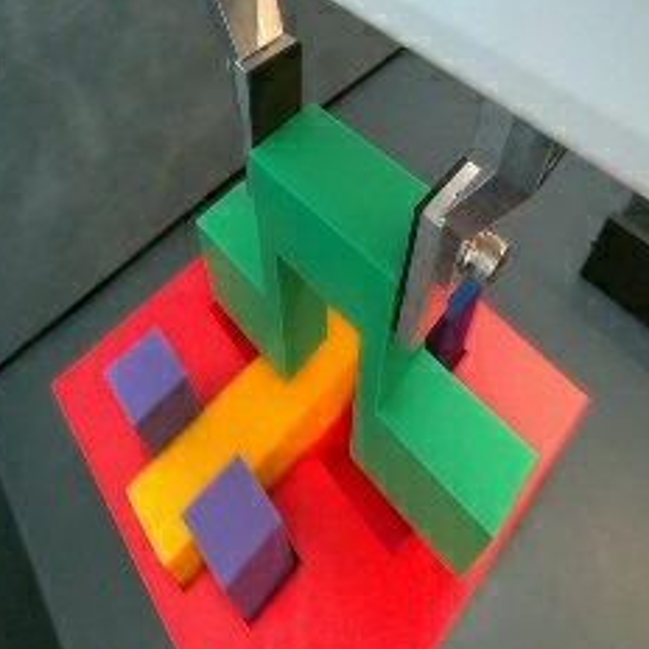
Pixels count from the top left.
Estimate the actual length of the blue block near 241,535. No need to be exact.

6 cm

